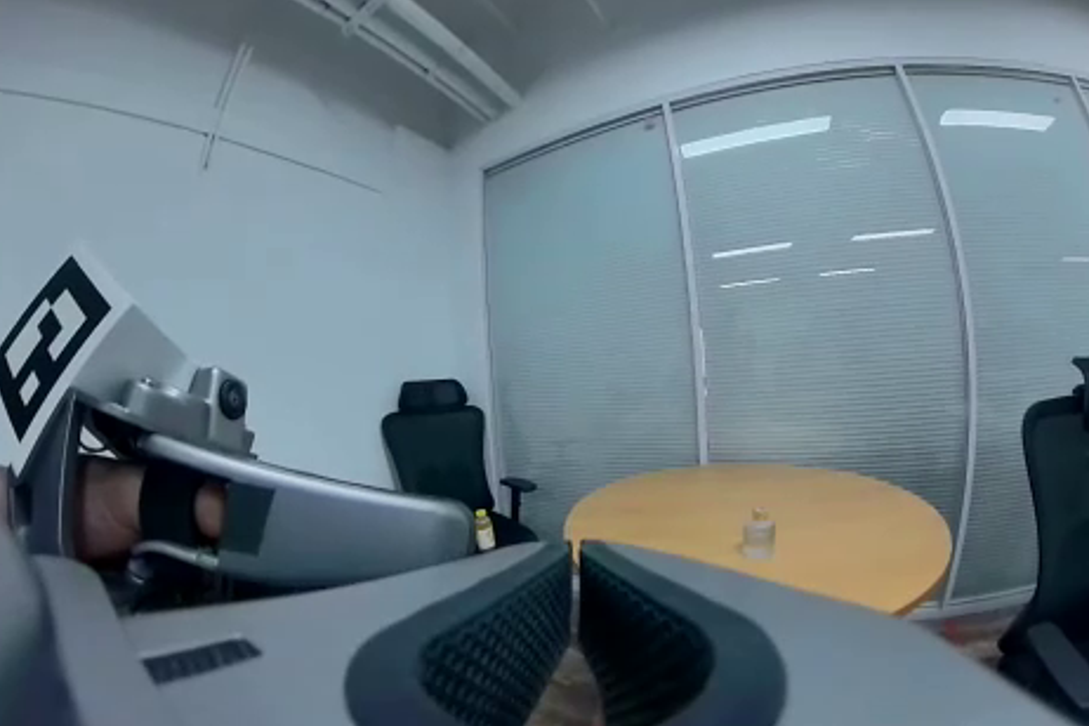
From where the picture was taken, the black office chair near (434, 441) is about 65.0 inches away.
